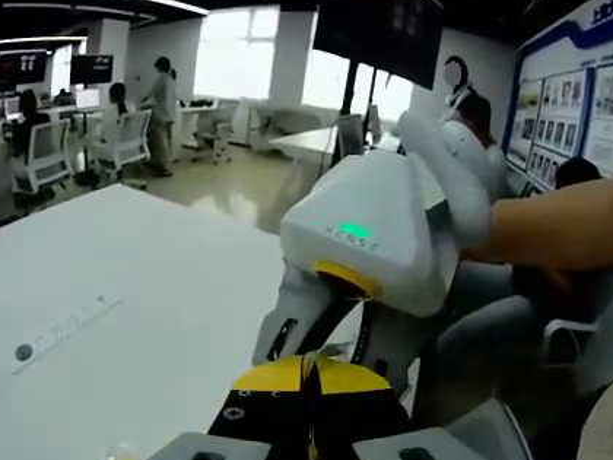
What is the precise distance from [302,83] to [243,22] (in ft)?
5.603

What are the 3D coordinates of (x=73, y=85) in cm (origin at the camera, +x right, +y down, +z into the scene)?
(-259.1, -154.9, 241.2)

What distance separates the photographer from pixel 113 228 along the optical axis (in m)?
0.777

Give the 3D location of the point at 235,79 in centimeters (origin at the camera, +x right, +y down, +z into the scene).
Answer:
(-127.7, -267.1, 496.4)

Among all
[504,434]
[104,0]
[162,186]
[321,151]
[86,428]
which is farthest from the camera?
[104,0]

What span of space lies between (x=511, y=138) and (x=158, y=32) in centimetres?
687.9

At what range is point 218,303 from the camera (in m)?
0.594

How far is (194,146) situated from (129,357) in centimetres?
446.0

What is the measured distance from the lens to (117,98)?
2.424 m

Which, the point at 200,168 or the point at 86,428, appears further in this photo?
the point at 200,168

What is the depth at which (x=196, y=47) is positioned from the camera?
4955 millimetres

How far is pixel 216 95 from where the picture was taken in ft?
16.994

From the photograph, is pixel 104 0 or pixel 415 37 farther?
pixel 104 0

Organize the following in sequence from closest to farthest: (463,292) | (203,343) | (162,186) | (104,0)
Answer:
(203,343)
(463,292)
(162,186)
(104,0)

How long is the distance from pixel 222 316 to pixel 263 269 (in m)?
0.188

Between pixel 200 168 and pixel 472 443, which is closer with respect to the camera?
pixel 472 443

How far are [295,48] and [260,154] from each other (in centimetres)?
187.9

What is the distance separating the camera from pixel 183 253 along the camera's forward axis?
0.731 metres

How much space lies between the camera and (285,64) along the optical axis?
4606 millimetres

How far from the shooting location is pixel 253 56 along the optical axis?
4712 millimetres

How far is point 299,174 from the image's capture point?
304.2 cm

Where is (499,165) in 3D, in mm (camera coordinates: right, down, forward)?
(1044, -334, 1407)

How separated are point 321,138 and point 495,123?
9.520 feet
